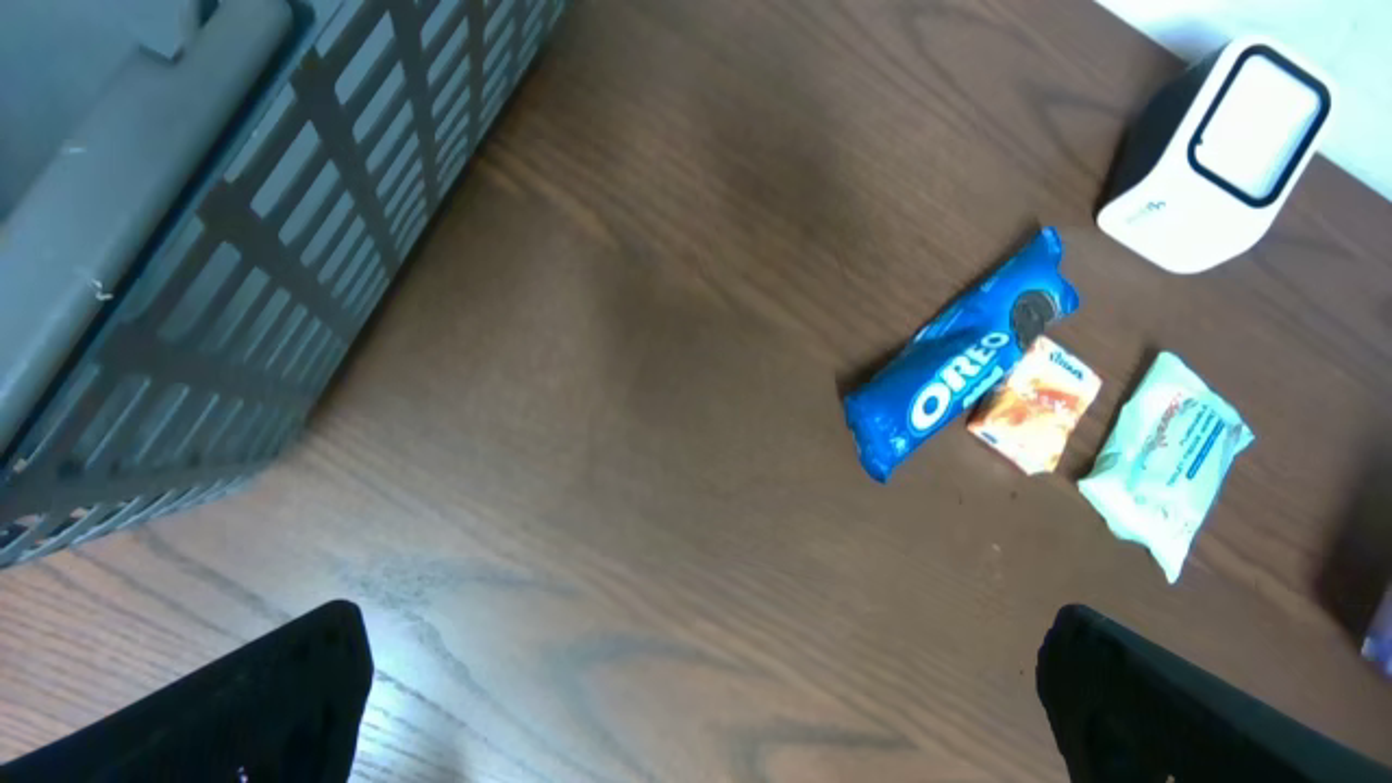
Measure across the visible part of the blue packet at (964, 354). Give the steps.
Actual size ≈ 5.4 cm
Endpoints: (934, 320), (991, 386)
Size in pixels = √((991 - 934)² + (386 - 320)²) = 87 px
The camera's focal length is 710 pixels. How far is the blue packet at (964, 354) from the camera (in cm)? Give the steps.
Distance = focal length · actual size / size in pixels = 710 · 5.4 / 87 = 44.1 cm
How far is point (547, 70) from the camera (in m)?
0.413
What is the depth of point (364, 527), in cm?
36.1
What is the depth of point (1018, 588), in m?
0.440
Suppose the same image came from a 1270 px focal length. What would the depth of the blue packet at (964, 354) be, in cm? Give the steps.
Distance = focal length · actual size / size in pixels = 1270 · 5.4 / 87 = 78.8 cm
